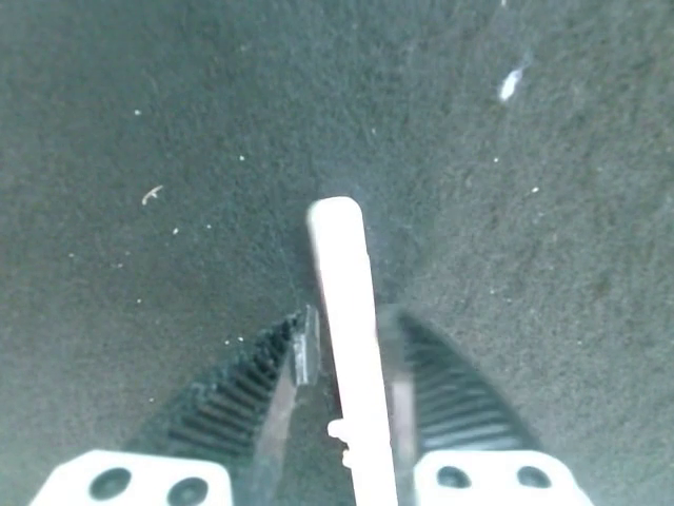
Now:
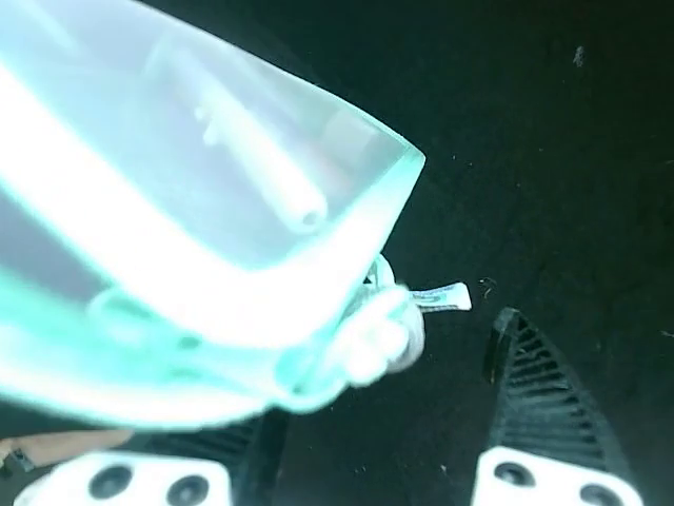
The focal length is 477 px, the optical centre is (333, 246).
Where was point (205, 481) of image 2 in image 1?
on the gripper
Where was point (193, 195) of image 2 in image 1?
out of view
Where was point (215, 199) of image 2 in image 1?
out of view
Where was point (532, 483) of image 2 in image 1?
on the gripper
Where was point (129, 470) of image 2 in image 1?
on the gripper
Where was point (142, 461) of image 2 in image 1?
on the gripper
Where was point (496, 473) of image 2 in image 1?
on the gripper
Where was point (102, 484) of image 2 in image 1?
on the gripper
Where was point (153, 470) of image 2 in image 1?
on the gripper
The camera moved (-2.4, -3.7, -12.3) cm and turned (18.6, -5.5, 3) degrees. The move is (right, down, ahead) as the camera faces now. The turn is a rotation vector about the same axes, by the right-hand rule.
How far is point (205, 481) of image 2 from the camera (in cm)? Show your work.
In image 1: it moves with the camera, so can't triangulate
Estimated depth ≈ 7.4 cm
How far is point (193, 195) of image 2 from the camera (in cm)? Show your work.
In image 1: out of view, so can't triangulate
Estimated depth ≈ 21.8 cm
